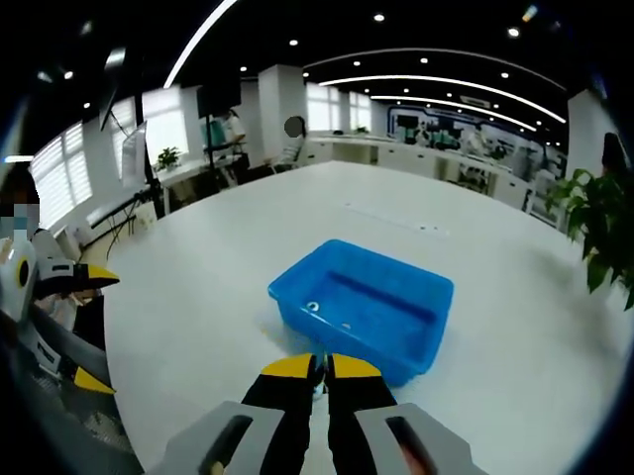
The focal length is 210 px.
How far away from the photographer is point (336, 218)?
0.457m

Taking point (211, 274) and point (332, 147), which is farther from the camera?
point (332, 147)

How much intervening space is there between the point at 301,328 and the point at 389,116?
6.603m

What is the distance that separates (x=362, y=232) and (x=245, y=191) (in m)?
0.477

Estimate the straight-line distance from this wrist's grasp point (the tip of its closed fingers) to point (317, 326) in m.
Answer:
0.056

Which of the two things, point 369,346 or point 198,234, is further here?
point 198,234

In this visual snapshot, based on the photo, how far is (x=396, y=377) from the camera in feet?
0.495

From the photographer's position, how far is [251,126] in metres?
3.979

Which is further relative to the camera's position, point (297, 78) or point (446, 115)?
point (446, 115)

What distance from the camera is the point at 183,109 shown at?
111.04 inches

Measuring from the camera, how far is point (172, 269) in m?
0.319

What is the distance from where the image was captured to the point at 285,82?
3.047 m

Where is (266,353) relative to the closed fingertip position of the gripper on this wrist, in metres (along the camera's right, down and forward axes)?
(-0.059, 0.043, 0.070)

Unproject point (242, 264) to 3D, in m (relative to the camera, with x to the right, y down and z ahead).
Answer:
(-0.126, 0.019, 0.325)

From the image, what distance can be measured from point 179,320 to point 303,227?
11.49 inches

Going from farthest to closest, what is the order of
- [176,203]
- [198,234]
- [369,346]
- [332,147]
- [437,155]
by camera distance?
[332,147] > [437,155] > [176,203] > [198,234] > [369,346]

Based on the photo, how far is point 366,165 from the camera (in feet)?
3.197

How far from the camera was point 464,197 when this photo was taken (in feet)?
1.994

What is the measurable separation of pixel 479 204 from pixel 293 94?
166.63 inches

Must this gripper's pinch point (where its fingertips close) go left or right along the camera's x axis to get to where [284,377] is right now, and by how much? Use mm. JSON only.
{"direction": "left", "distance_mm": 18}

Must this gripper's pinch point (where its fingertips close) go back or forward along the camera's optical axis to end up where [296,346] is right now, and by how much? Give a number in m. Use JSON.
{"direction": "forward", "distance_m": 0.078}

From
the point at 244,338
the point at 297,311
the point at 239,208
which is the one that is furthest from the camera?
the point at 239,208

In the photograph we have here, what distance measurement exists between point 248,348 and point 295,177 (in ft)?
2.343

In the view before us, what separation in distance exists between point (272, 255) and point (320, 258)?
0.366ft

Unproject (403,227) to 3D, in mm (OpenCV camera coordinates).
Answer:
(177, -54, 414)

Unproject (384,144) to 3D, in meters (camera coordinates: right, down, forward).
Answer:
(0.843, -1.396, 2.358)

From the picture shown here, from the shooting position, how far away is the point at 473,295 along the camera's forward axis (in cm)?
24.2
